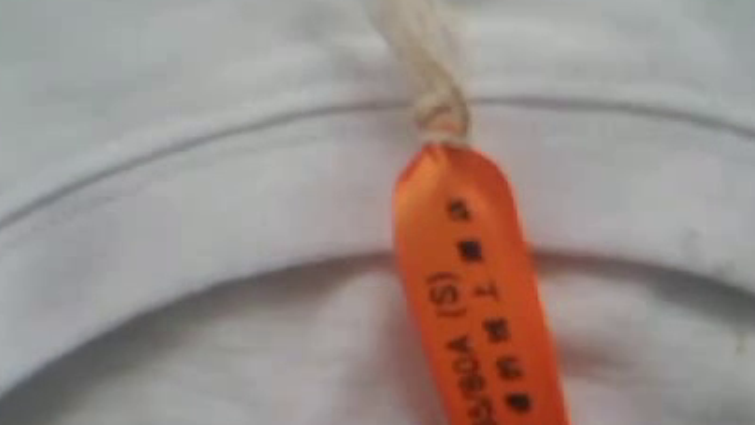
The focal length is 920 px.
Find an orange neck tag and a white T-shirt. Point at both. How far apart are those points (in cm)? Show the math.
Orange neck tag: at (463, 259), depth ≈ 11.0 cm
White T-shirt: at (102, 326), depth ≈ 12.1 cm
Gap across the image ≈ 4.7 cm
Depth gap = 12.1 - 11.0 = 1.1 cm
Total distance = √(gap across the image² + depth gap²) = √(4.7² + 1.1²) = 4.8 cm
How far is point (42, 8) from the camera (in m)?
0.115
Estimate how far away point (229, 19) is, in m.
0.113
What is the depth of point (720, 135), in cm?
11.1
